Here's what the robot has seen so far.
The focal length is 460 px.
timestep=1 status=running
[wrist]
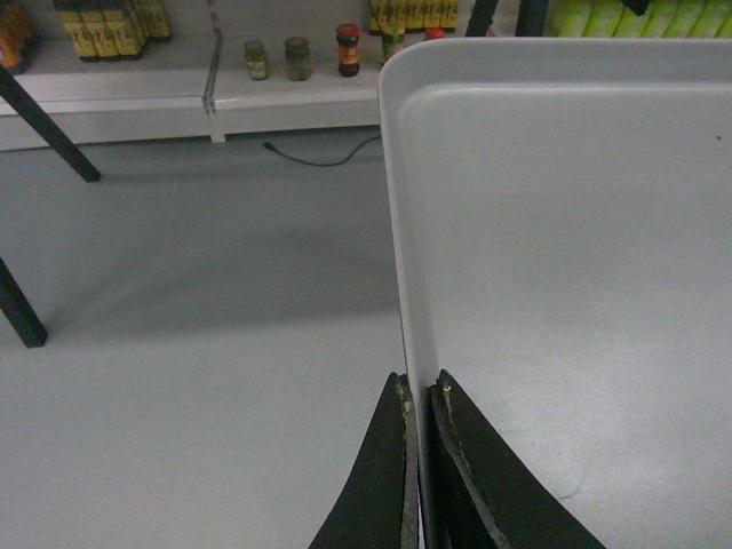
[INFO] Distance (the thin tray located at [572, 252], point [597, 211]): 0.8 inches
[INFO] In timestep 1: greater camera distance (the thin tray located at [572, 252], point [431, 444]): The thin tray located at [572, 252]
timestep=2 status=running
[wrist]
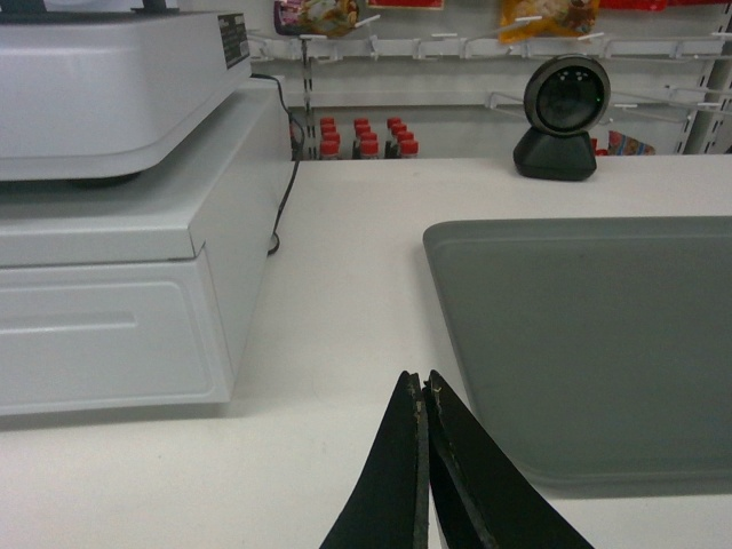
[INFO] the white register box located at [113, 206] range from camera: 7.6 inches
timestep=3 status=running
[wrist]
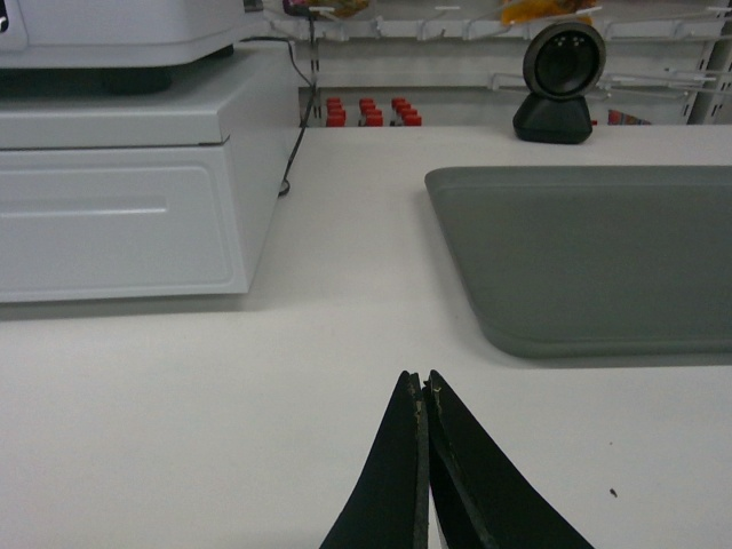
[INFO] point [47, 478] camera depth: 6.8 inches
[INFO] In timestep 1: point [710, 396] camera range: 4.3 inches
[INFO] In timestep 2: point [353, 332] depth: 12.0 inches
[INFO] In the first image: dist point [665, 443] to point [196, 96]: 56.4 inches
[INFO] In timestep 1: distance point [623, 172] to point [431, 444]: 4.7 inches
